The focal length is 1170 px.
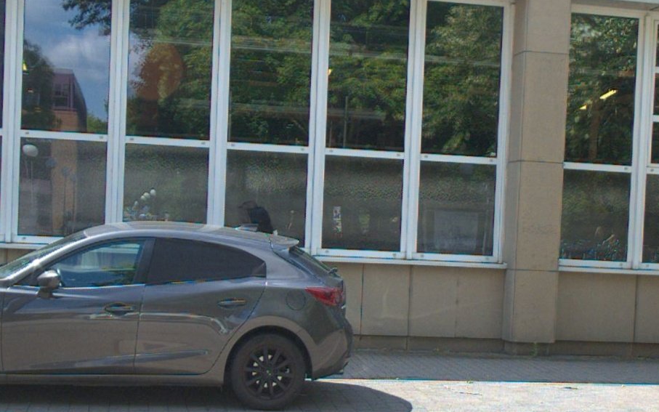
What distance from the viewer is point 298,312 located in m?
9.80

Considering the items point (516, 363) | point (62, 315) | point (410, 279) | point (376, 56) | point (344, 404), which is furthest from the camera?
point (376, 56)

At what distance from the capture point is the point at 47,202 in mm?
13625

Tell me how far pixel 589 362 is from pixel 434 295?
6.55ft

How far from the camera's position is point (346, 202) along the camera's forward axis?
15246 mm

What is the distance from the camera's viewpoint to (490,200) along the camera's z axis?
15542mm

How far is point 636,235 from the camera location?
1472 cm

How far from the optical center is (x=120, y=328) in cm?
960

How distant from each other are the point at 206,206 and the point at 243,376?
4292mm

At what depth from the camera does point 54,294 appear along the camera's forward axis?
957cm

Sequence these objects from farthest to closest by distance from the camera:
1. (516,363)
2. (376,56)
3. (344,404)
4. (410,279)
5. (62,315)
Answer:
(376,56), (410,279), (516,363), (344,404), (62,315)

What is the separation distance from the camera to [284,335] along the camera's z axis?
9.87 m

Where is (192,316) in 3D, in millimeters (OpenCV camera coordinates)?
(-1137, 877, 9732)

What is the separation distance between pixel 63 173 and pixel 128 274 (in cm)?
290

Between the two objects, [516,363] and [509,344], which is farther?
[509,344]

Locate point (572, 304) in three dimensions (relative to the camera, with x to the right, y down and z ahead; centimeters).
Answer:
(302, 117, 1445)

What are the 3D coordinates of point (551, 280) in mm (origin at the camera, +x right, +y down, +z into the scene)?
(2666, 847, 14040)

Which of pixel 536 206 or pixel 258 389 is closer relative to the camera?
pixel 258 389

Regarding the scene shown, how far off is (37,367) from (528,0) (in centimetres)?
751

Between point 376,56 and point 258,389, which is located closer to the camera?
point 258,389

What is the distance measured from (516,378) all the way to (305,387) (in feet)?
10.1

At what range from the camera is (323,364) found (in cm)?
991

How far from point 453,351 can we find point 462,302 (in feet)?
1.87
